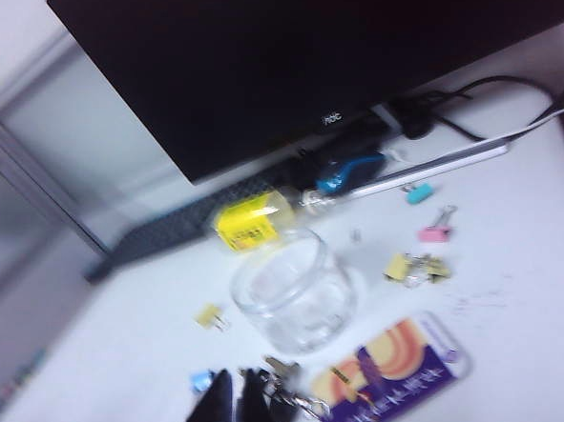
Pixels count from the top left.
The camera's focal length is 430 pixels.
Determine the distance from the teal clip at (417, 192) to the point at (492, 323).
around 7.1 in
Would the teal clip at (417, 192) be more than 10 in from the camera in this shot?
yep
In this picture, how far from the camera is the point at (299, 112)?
around 21.8 in
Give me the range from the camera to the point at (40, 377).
around 25.6 in
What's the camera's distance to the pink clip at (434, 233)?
around 15.7 in
